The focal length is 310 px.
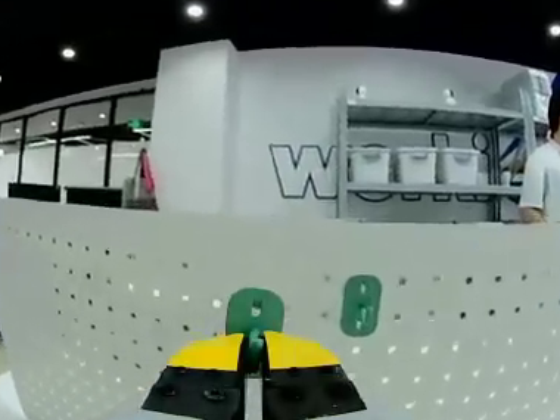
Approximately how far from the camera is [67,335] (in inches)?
9.90

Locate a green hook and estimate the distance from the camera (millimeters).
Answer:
(254, 310), 127 millimeters

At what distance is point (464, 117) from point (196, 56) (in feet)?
7.681

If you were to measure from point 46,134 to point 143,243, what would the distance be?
16.182 ft

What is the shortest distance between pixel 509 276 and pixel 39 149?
526.9 cm

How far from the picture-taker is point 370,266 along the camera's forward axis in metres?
0.199

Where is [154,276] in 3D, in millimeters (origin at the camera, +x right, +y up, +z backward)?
(-98, -54, -227)

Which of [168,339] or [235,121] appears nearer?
[168,339]

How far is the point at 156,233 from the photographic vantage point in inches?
8.88

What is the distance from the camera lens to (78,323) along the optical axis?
0.809ft

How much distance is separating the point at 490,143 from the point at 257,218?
2.934 m

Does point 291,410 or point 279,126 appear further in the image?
point 279,126

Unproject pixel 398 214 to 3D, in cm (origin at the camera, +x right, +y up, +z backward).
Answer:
(97.6, -4.6, -243.4)

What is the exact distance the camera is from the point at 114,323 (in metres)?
0.237

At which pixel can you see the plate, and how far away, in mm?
[470, 311], 186 mm

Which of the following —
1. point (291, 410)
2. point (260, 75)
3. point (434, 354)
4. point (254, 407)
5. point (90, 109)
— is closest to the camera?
point (291, 410)

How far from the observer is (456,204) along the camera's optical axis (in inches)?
92.35

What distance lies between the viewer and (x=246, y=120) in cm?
268.7

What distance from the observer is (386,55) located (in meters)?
2.482
